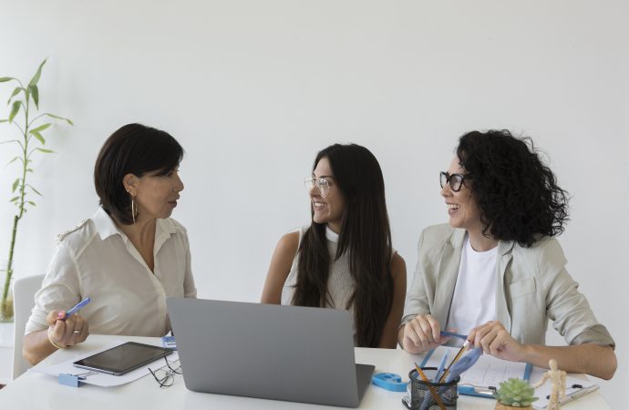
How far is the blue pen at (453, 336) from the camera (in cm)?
160.8
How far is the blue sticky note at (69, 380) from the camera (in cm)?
150.8
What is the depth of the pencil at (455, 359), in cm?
134.6
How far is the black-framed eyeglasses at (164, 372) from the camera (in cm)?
159.3
